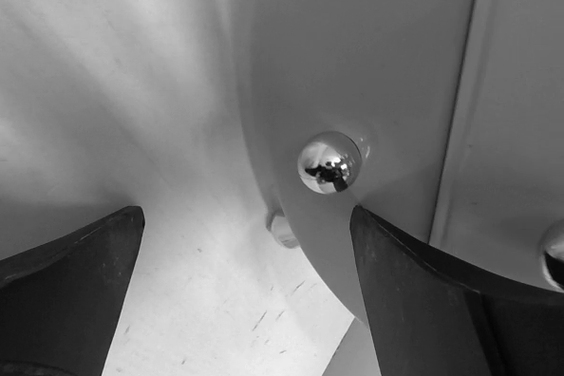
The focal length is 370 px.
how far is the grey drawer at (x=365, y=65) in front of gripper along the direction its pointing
1.5 centimeters.

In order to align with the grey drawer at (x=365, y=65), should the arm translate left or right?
Right.

